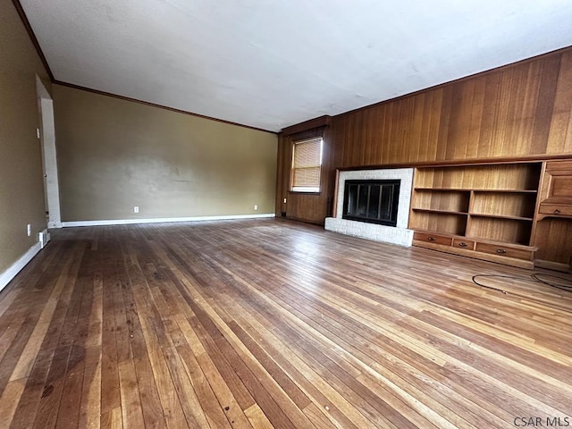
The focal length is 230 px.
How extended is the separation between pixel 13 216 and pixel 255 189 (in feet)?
16.6

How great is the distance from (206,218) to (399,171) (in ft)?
15.0

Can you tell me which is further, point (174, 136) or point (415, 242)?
point (174, 136)

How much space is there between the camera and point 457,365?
123 cm

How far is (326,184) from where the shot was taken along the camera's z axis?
5.72 meters

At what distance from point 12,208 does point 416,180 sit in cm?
514

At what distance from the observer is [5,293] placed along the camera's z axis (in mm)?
1807

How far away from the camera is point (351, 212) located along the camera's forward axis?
4.97m

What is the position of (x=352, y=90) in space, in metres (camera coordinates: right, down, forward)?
(1.16, -2.15, 4.08)

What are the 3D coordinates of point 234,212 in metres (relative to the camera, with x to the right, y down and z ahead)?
(-1.44, -0.06, 6.58)

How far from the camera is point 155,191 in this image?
5277 mm

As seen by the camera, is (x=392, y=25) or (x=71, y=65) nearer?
(x=392, y=25)

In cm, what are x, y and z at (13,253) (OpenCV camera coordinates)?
(-252, 36, 218)

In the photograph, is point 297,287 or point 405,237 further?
point 405,237

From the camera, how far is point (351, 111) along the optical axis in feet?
16.7

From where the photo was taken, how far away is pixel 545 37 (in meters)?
2.58

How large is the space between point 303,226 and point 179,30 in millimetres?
4151

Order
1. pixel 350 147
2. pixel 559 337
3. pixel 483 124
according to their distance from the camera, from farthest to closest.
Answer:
pixel 350 147
pixel 483 124
pixel 559 337

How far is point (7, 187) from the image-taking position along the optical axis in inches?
81.9

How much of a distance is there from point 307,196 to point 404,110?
9.50 ft

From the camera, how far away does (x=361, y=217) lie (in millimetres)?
4762

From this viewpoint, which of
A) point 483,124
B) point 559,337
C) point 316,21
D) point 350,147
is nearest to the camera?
point 559,337

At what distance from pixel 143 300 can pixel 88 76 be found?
13.8 ft
